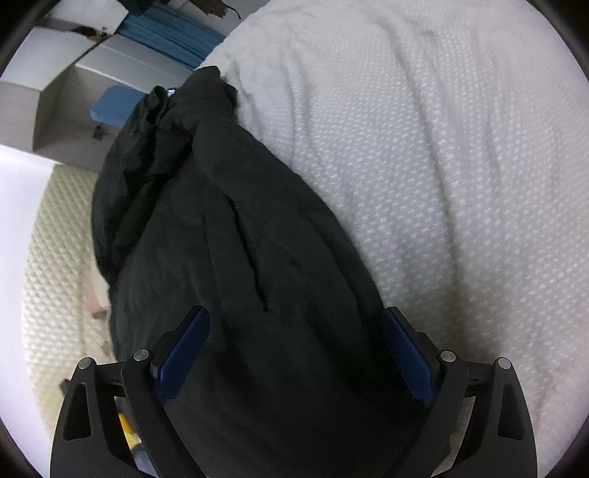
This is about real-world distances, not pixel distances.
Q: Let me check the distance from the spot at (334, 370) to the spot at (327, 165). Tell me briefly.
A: Estimated: 13.1 cm.
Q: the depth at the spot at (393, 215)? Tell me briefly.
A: I'd estimate 12.2 cm.
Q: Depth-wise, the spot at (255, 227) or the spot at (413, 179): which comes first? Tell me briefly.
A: the spot at (413, 179)
